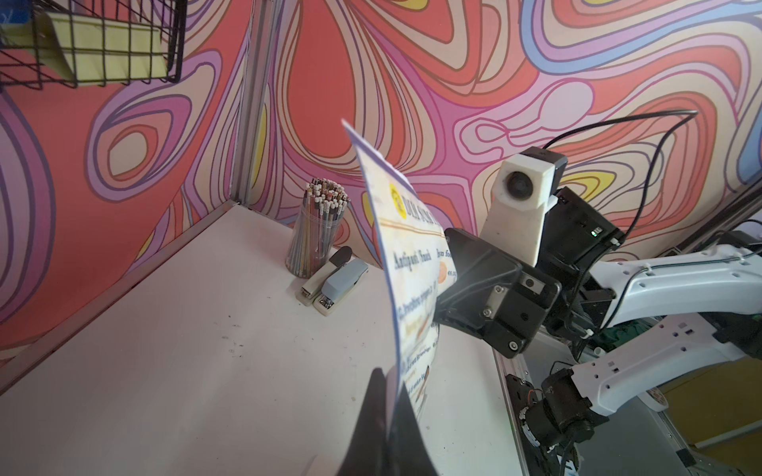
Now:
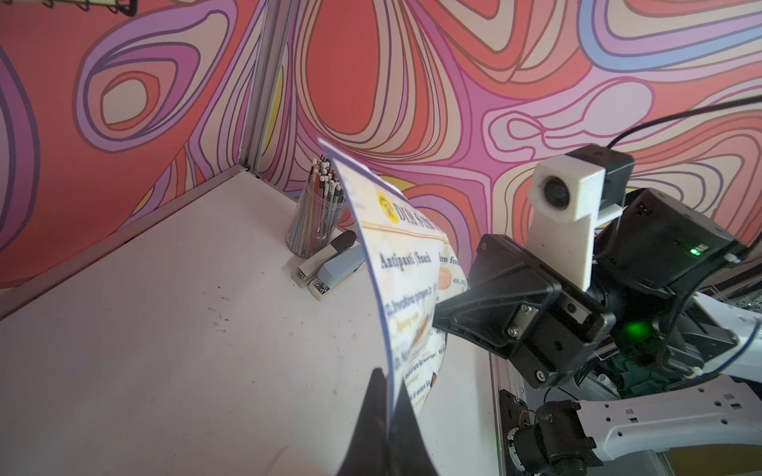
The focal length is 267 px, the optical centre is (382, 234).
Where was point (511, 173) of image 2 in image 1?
[485, 172]
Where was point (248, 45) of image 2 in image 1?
[233, 89]
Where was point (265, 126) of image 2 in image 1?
[253, 160]
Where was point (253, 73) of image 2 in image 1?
[238, 113]
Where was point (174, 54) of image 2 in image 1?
[169, 105]
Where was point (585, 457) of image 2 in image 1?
[589, 417]
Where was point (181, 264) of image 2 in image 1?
[190, 300]
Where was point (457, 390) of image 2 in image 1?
[466, 381]
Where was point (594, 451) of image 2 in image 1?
[592, 409]
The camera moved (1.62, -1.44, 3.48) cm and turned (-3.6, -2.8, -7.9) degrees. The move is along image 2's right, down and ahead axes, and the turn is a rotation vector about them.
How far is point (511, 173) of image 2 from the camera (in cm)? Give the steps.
In image 1: (485, 172)
Lens distortion: small
With the camera's turn undone = (485, 172) rotated by (3.6, 2.8, 7.9) degrees = (511, 169)
Parallax in y = 169 - 173 = -4 px, too small to triangulate
Estimated depth ≈ 53.7 cm
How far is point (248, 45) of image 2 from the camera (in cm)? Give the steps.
In image 1: (233, 89)
Lens distortion: small, but non-square pixels can throw off triangulation
Estimated depth ≈ 48.1 cm
